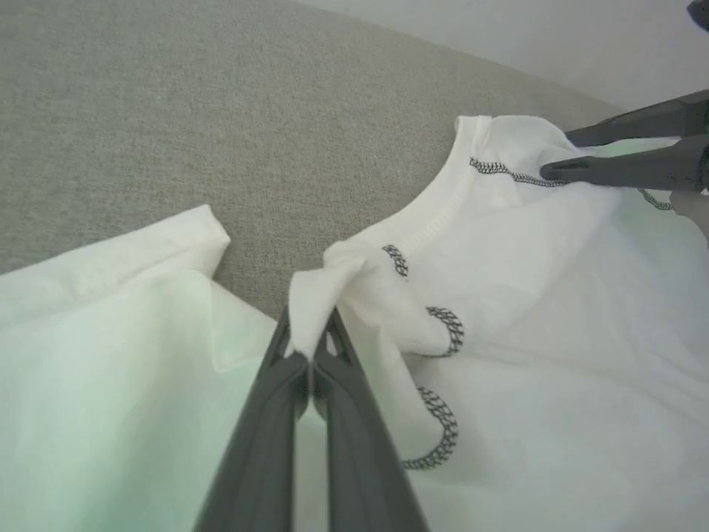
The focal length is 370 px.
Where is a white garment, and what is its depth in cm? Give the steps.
Pixel: (550, 316)
Endpoints: (420, 195), (682, 471)
Size in the image = √((682 − 420)² + (471 − 195)²) = 381 px
Actual size ≈ 17.6 cm
Distance = focal length × actual size ÷ size in the image = 370 × 17.6 ÷ 381 = 17.1 cm
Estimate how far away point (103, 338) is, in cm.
11.0
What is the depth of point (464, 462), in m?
0.131
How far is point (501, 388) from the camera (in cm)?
14.7
